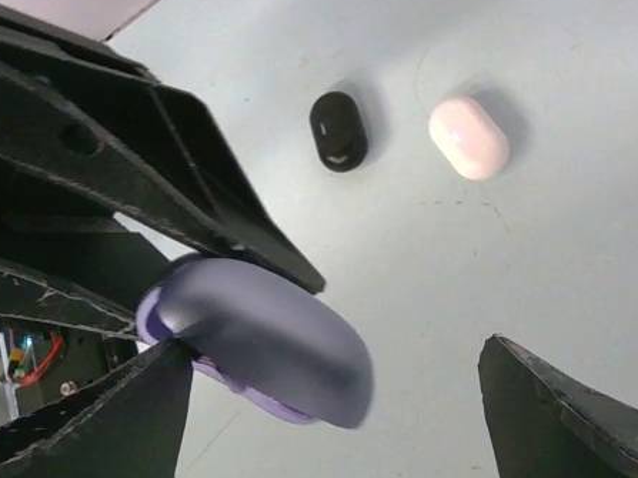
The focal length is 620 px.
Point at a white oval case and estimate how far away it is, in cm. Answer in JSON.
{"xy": [467, 137], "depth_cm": 41.6}
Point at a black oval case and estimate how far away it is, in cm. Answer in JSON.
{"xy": [338, 127], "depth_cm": 46.2}
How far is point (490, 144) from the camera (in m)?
0.41
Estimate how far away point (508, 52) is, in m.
0.45
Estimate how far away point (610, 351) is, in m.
0.37
